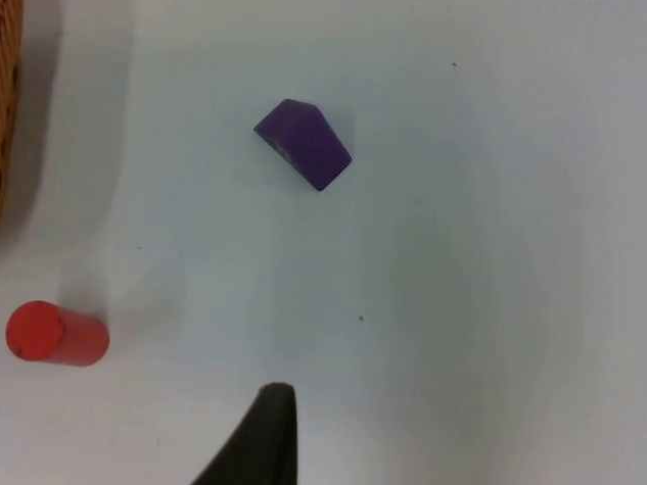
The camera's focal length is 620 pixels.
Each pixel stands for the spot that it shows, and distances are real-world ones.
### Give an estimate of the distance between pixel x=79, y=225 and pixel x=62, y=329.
Roughly 9.7cm.

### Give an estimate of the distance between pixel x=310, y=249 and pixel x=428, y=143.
Roughly 9.9cm.

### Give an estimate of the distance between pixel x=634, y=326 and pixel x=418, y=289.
Roughly 12.1cm.

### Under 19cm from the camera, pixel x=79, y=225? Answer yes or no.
No.

